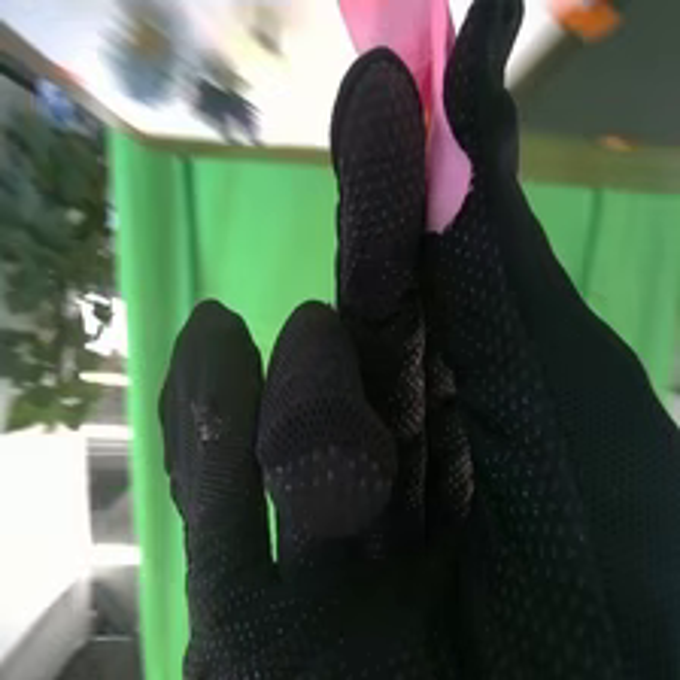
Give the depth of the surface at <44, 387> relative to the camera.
~2.18 m
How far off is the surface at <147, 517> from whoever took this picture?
~1.21 m
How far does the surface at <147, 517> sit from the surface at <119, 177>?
~0.67 m
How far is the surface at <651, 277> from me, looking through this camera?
~1.11 m
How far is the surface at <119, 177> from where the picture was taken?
~1.15 m
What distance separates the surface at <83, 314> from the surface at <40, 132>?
~0.66 m
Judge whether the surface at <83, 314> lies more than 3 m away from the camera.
no
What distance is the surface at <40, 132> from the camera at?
~2.06 m
